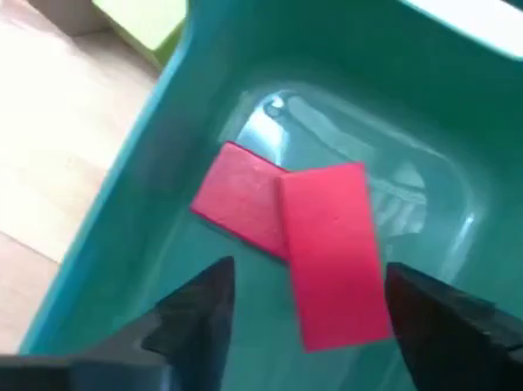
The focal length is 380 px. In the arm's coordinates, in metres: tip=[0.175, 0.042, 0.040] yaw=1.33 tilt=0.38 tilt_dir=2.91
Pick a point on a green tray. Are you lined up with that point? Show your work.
Green tray: pixel (504, 175)
Where the gripper would land: (308, 268)
Error right in the picture ≈ 0.081 m
Error up in the picture ≈ 0.035 m
Picture right, in the arm's axes = (cos(yaw), sin(yaw)) = (cos(1.33), sin(1.33)) = (0.238, 0.971)
Picture up, in the arm's axes = (-sin(yaw), cos(yaw)) = (-0.971, 0.238)
Move = error right · picture right + error up · picture up = 0.081 · (0.238, 0.971) + 0.035 · (-0.971, 0.238) = (-0.015, 0.087) m
New position = tip + move = (0.175, 0.042) + (-0.015, 0.087) = (0.160, 0.129) m
Length of the move = √((-0.015)² + 0.087²) = 0.088 m
Lined up (within 0.02 m)? 0.088 ≥ 0.02, so no
